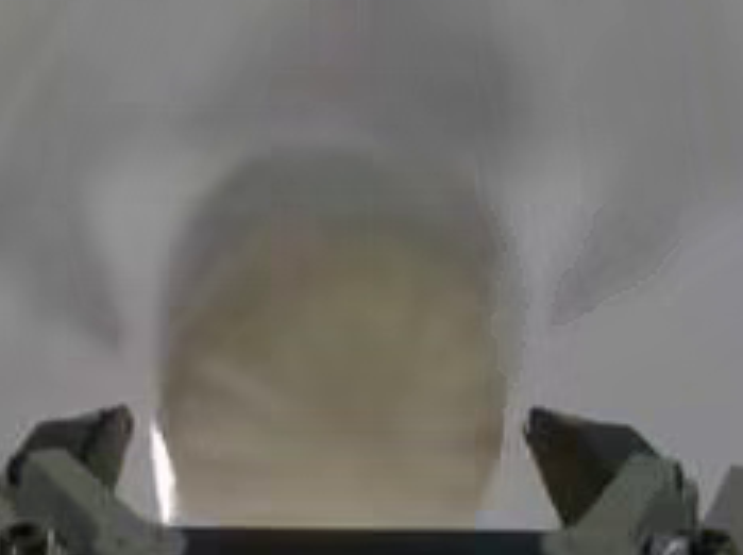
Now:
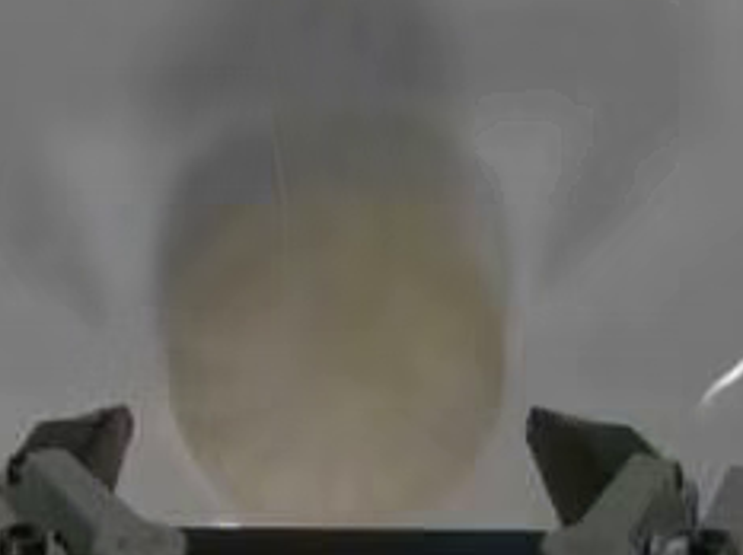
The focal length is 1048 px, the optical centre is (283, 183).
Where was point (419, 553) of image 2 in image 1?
on the gripper
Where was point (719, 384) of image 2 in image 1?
out of view
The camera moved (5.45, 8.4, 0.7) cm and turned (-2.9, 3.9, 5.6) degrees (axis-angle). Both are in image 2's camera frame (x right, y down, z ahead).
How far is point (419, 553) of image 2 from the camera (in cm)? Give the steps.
In image 1: it moves with the camera, so can't triangulate
Depth by eye ≈ 16.0 cm
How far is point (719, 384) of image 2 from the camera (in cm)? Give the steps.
In image 1: out of view, so can't triangulate
Depth by eye ≈ 27.8 cm
